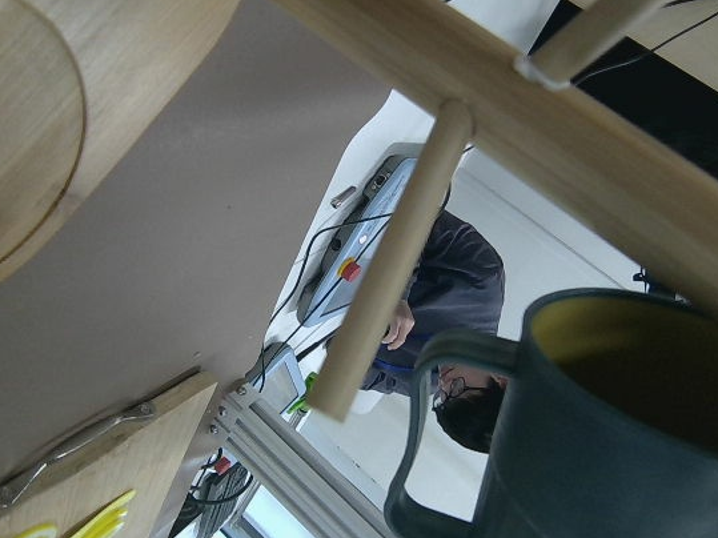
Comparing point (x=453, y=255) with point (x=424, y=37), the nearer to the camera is point (x=424, y=37).
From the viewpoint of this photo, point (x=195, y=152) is 30 cm away.
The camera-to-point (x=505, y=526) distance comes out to 15 cm.
